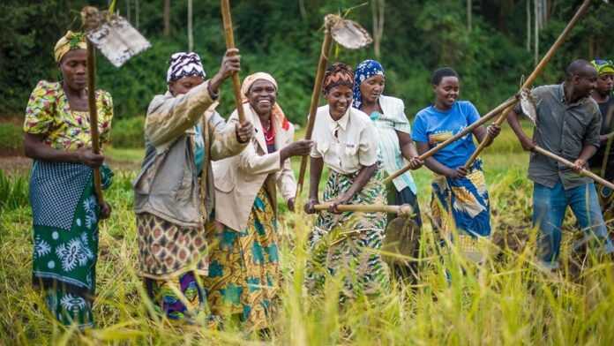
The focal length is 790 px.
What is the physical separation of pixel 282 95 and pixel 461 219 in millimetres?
17382

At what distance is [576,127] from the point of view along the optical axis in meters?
5.54

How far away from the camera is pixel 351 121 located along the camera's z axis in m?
4.88

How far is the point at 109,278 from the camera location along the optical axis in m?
5.43

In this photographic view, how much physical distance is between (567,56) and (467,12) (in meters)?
5.33

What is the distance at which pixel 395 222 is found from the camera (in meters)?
5.49

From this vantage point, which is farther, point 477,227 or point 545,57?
point 477,227

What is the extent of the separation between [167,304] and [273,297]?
105cm

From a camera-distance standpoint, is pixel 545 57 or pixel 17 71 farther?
pixel 17 71

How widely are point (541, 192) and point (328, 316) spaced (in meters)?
3.09

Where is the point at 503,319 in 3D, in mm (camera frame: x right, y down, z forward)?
(788, 586, 3158)

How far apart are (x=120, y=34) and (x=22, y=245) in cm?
325

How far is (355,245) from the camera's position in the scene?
4.74 meters

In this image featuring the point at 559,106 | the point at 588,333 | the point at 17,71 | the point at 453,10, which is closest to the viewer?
the point at 588,333

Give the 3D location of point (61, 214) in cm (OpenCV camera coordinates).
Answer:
(-127, 21, 408)

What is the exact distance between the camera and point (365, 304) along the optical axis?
380cm

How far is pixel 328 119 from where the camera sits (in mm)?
4938

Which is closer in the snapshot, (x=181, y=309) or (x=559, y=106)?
(x=181, y=309)

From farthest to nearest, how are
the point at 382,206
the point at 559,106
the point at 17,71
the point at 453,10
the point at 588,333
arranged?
1. the point at 453,10
2. the point at 17,71
3. the point at 559,106
4. the point at 382,206
5. the point at 588,333

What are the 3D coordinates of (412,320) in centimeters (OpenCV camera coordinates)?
(48, 68, 360)

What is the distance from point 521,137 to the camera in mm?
5453

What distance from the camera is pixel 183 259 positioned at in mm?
3961

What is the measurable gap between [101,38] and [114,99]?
1970cm
